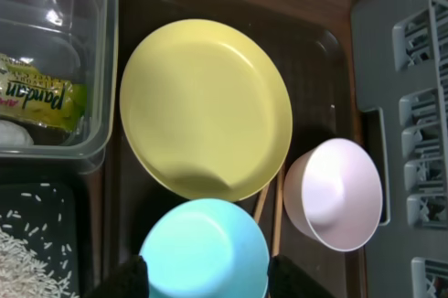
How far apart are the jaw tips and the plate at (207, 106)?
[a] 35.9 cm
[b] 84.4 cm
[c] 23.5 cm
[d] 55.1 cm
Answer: c
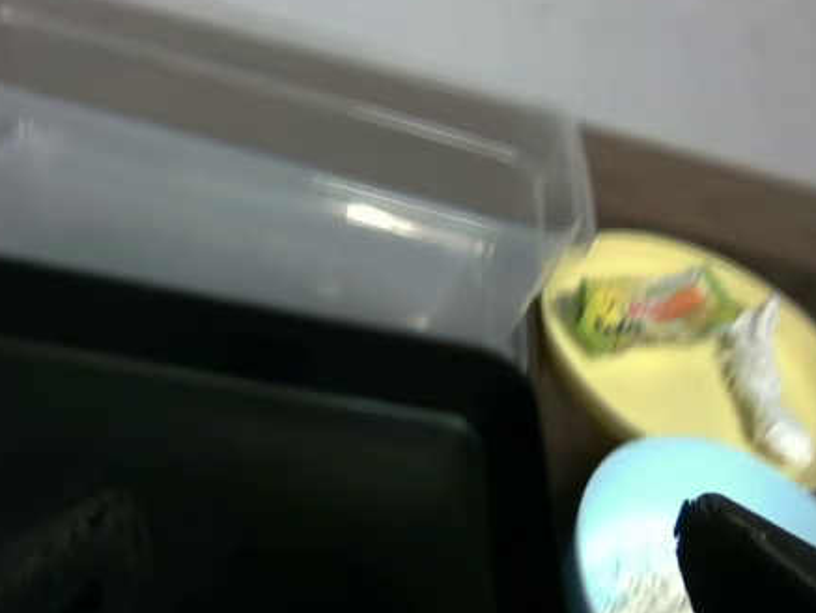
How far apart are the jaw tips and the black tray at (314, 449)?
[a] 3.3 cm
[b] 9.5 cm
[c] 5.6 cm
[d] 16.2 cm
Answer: d
